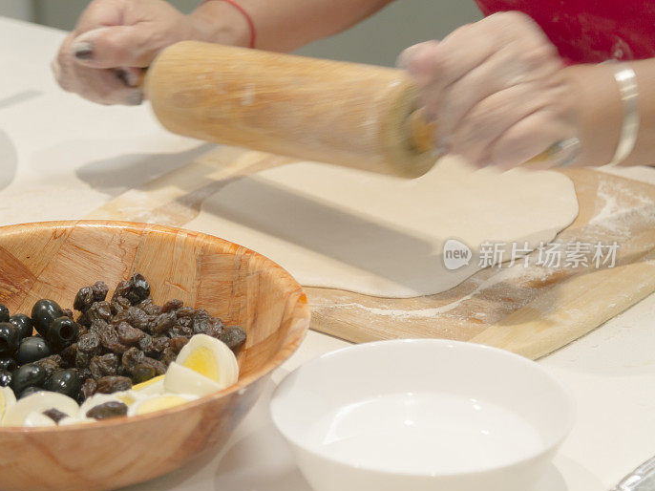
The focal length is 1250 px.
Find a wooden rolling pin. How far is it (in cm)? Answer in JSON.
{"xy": [293, 107], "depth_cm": 98.2}
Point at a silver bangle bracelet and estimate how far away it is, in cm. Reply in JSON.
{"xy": [628, 114], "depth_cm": 90.2}
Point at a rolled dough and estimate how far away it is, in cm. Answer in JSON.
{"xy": [385, 221], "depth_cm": 107.9}
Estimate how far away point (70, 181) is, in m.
1.19
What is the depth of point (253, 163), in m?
1.20
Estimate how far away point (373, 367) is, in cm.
76.3
